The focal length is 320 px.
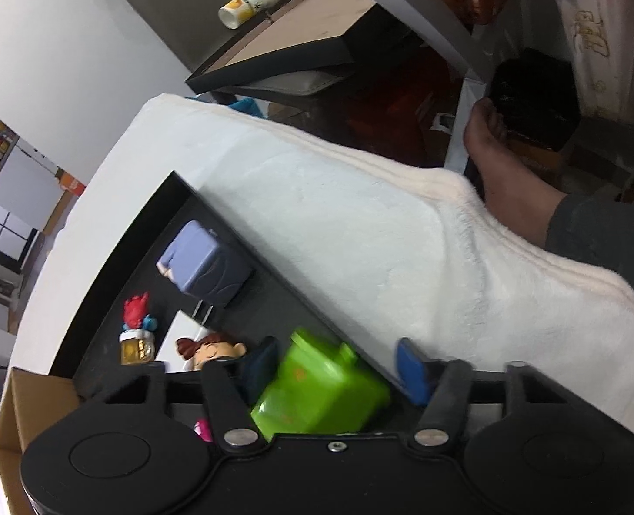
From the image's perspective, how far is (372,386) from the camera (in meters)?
0.117

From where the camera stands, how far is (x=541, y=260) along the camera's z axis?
0.432 ft

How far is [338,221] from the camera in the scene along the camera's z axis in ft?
0.610

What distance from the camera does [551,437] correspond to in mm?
45

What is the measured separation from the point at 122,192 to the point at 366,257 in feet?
1.225

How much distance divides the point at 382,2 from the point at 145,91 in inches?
52.23

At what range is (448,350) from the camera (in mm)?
129

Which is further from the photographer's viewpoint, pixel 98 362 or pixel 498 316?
pixel 98 362

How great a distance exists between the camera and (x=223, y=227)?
9.14 inches

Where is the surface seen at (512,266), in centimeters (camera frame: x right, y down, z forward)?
(9.1, 0.4, 13.2)

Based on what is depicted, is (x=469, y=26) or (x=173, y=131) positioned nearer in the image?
(x=469, y=26)

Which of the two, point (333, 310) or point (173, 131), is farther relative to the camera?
point (173, 131)

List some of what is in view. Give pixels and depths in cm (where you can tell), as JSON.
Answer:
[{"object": "tray", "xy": [124, 239], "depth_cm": 25.6}, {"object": "brown-haired doll", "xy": [210, 349]}, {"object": "green toy block", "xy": [323, 391], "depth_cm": 11.7}, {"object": "purple cube toy", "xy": [204, 262], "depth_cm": 17.9}]

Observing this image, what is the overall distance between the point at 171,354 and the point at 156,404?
5.30 inches

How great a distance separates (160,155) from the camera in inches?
14.29

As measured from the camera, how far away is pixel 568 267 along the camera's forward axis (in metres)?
0.126

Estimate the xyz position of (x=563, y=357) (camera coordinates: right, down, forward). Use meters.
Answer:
(0.106, 0.043, 0.106)

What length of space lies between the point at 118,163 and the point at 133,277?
0.294 m
